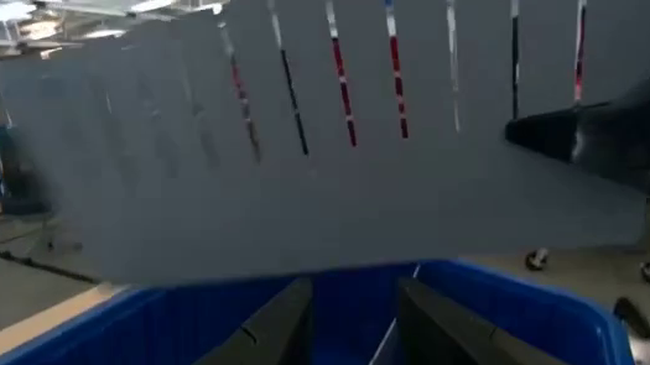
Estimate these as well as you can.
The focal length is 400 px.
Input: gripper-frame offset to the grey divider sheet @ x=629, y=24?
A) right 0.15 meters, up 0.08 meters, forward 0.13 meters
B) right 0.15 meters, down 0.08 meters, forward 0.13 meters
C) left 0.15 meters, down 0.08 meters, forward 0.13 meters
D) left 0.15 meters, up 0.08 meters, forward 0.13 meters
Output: A
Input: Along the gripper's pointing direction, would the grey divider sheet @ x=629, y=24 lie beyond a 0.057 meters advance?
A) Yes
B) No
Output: A
